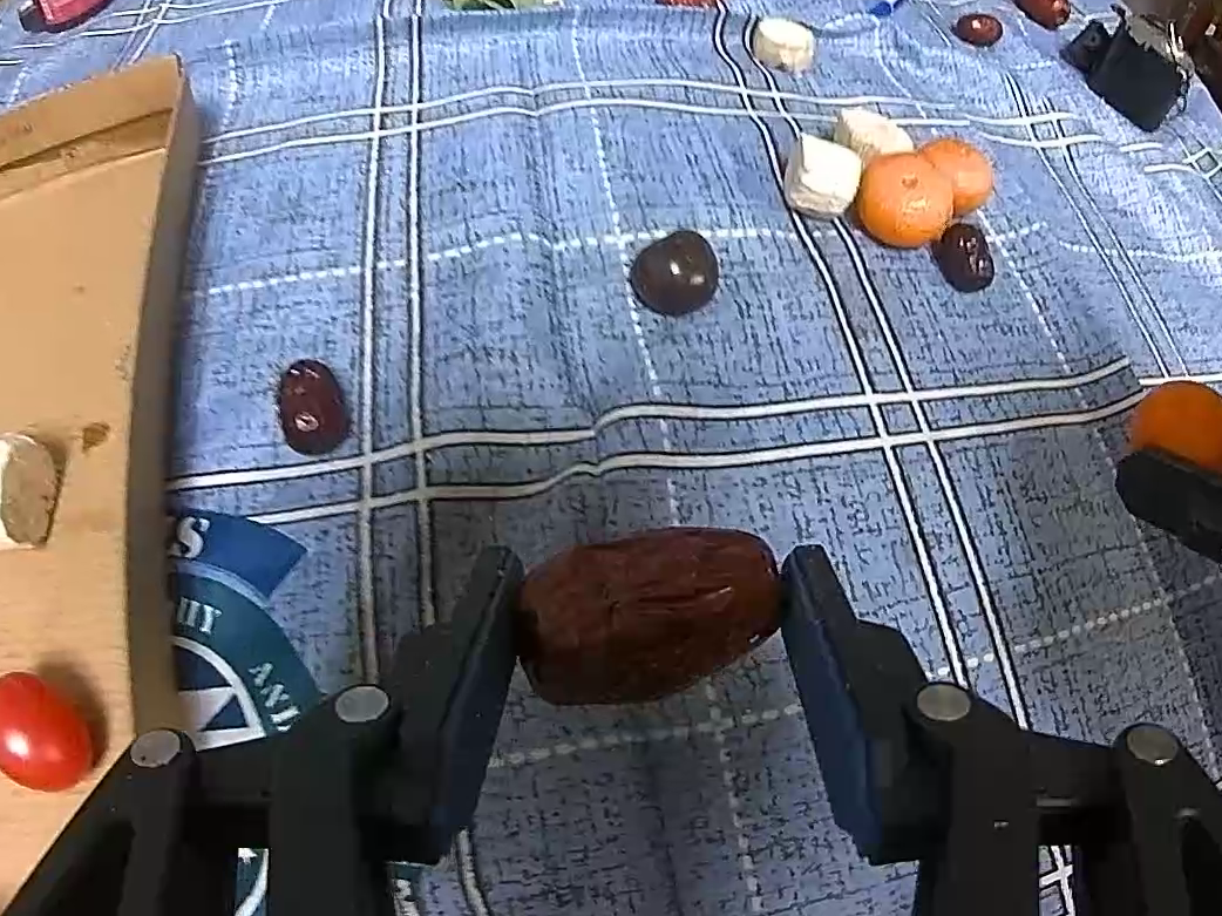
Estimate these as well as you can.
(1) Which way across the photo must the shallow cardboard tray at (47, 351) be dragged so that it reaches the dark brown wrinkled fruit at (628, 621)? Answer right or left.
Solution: Right
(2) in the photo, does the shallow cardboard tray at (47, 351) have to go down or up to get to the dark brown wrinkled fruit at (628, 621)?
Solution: Down
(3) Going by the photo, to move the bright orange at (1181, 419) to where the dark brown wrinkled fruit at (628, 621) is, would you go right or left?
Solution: Left
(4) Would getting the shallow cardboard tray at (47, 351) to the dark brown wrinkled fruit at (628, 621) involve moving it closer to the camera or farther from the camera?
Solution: Closer
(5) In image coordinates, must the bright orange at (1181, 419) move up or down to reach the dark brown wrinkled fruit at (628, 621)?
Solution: Down
